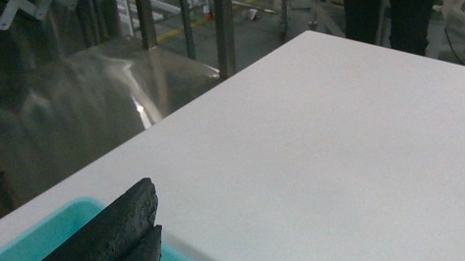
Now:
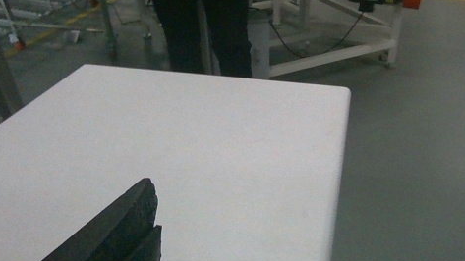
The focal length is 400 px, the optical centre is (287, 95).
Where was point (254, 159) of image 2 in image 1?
out of view
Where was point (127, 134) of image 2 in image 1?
[350, 92]
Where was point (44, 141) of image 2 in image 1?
[286, 85]
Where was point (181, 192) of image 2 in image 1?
[405, 146]
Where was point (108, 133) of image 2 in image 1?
[335, 89]
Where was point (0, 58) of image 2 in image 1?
[228, 19]
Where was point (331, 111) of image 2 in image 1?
out of view
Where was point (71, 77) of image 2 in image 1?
[296, 40]
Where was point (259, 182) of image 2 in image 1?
out of view
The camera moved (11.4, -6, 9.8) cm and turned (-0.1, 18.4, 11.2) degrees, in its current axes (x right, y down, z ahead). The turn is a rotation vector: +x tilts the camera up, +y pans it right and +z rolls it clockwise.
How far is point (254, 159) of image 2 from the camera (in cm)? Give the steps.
In image 1: out of view, so can't triangulate
Depth by eye ≈ 50.9 cm
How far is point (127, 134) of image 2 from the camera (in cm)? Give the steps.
In image 1: (350, 92)
Lens distortion: small
With the camera's turn undone = (350, 92) rotated by (0.1, -18.4, -11.2) degrees = (219, 92)
Disparity in x = 219 − 127 = 92 px
Pixels from centre = 219 − 287 = -68 px
Depth = (focal length × move right − pixels from centre × move ahead) ÷ disparity = (400 × 11.4 − (-68) × 9.8) ÷ 92 = (4560 − (-666.4)) ÷ 92 = 5226.4 ÷ 92 = 56.8 cm
